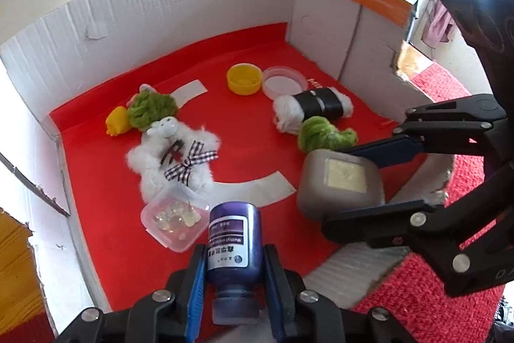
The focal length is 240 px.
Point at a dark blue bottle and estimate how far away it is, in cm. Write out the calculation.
Location: (232, 240)
Opposite edges: (206, 264), (264, 263)
Apparent span = √((264 − 206)² + (264 − 263)²) = 58 px
Real span ≈ 2.6 cm
Depth = focal length × real span ÷ apparent span = 240 × 2.6 ÷ 58 = 10.8 cm
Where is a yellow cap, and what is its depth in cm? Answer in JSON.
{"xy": [242, 78], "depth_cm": 19.6}
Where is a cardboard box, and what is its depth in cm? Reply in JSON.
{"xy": [140, 8], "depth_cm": 13.9}
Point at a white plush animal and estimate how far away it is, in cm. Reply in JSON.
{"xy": [170, 153], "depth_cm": 15.1}
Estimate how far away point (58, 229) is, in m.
0.123
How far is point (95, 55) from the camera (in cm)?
14.6
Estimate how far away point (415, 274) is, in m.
0.128
